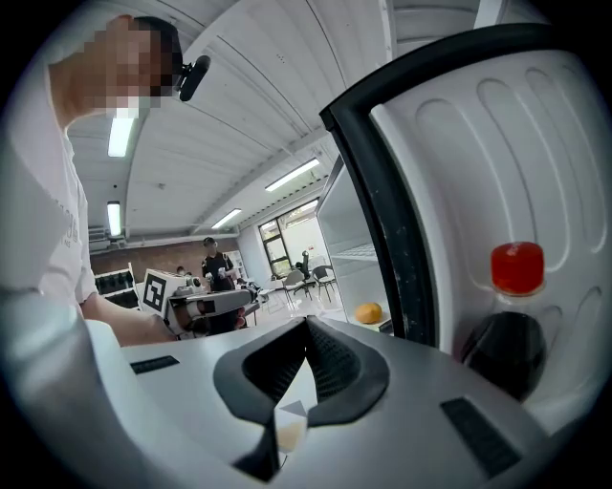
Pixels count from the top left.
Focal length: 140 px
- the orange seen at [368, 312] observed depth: 0.41 meters.
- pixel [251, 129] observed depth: 1.54 meters.
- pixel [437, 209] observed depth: 0.07 meters.
